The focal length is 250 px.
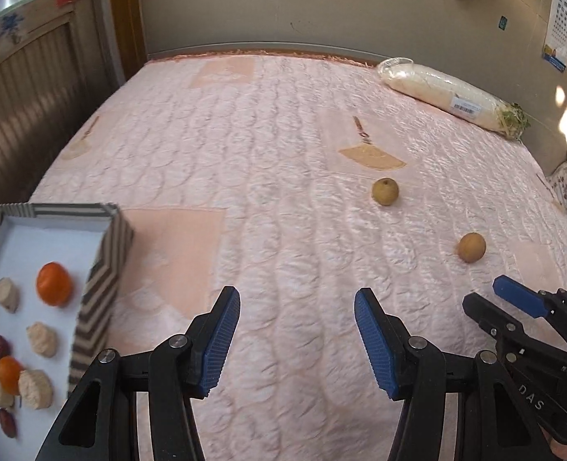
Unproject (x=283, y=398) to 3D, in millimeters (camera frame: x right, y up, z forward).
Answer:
(-1, -99, 127)

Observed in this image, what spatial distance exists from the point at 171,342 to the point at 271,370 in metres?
0.08

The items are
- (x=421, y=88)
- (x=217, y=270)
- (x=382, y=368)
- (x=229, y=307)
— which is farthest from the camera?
(x=421, y=88)

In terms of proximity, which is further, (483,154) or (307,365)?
(483,154)

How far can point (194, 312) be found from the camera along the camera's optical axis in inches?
6.07

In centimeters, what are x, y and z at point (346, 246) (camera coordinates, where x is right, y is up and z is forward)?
(4.8, -1.2, 19.0)

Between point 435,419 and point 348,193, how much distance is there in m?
0.20

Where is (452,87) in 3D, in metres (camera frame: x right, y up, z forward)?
(0.281, 0.243, 0.307)

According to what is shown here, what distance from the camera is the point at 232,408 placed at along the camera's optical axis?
0.12m

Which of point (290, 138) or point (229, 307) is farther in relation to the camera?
point (290, 138)

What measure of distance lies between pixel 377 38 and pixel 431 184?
0.54m

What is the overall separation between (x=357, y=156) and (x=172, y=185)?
18.7 centimetres

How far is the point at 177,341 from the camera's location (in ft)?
0.25

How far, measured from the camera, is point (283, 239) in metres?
0.19

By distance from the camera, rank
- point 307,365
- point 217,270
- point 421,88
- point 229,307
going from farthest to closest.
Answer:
point 421,88, point 217,270, point 307,365, point 229,307

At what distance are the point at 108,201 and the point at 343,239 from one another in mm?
219

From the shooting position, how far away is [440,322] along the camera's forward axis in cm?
15.5

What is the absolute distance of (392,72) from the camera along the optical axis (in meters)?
0.34

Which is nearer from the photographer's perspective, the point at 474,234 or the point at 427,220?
the point at 474,234

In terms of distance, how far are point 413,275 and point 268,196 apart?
135 millimetres

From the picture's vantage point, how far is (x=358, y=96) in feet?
1.12

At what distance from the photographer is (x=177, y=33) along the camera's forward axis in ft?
1.62

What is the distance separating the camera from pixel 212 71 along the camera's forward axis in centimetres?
37.3
